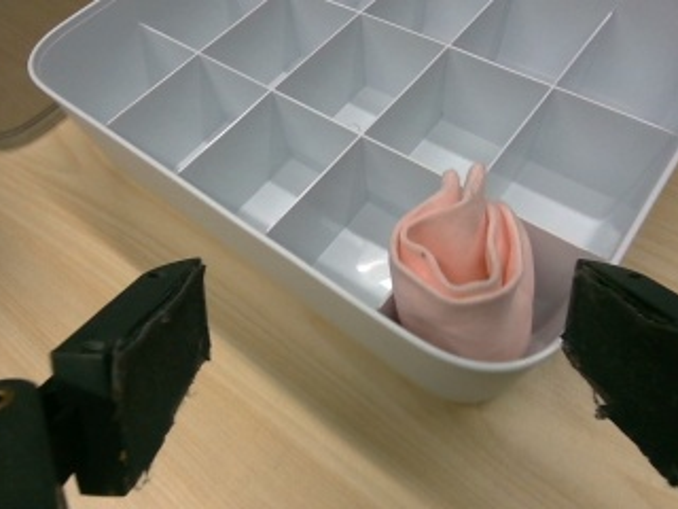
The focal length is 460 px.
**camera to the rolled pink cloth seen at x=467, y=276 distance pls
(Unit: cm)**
About 16.5 cm.

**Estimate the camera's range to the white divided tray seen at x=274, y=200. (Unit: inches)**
About 11.1 in.

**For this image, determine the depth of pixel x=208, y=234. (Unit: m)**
About 0.275 m.

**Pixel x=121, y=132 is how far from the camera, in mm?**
About 258 mm.

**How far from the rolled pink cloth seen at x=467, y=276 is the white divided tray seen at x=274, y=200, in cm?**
About 15.0 cm.

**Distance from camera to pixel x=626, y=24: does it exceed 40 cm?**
Nope.

